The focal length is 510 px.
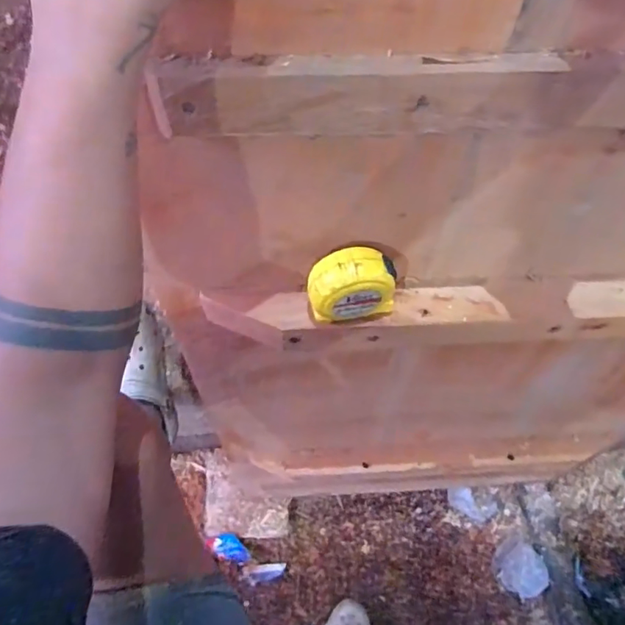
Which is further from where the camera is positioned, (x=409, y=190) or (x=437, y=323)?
(x=437, y=323)

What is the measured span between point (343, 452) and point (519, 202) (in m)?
0.67

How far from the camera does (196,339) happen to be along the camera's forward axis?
0.57 m

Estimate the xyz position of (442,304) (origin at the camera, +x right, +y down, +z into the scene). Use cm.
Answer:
(12.8, -0.8, 50.0)

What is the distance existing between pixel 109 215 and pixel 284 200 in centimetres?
16.1

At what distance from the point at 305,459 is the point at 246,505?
418mm

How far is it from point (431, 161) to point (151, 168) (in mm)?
203

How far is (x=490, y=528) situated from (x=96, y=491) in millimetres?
1317

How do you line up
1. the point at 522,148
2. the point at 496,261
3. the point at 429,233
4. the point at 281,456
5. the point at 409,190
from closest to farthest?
the point at 522,148 < the point at 409,190 < the point at 429,233 < the point at 496,261 < the point at 281,456

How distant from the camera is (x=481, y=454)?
0.96m

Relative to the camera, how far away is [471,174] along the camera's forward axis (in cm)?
38.8

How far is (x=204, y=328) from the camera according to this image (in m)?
0.55

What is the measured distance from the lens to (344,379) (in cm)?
70.6

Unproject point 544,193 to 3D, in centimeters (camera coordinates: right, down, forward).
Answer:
(19.2, -9.8, 41.8)

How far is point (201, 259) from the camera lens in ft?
1.48

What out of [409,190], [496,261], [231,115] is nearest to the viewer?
[231,115]

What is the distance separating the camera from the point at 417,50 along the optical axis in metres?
0.30

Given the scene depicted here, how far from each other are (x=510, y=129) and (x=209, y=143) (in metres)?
0.21

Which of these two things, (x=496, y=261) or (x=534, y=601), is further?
(x=534, y=601)

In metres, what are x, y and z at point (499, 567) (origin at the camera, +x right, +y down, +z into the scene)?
(0.484, 0.660, 1.308)

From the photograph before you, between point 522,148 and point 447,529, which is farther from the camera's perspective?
point 447,529

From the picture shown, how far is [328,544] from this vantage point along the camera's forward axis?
52.45 inches

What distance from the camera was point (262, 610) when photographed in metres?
1.26
